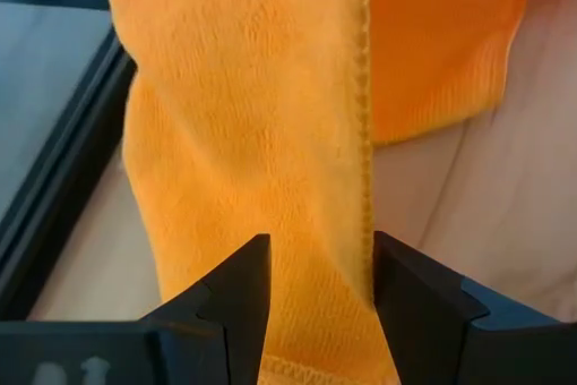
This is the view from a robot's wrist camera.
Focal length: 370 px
Along the approach vector, what's the offset from the TCP to the yellow towel at pixel 248,146? Use a full sentence.

The forward distance from the fingertips along the approach axis to the yellow towel at pixel 248,146 is 0.040 metres.

Can you see if the yellow towel at pixel 248,146 is left of the fingertips?

Yes

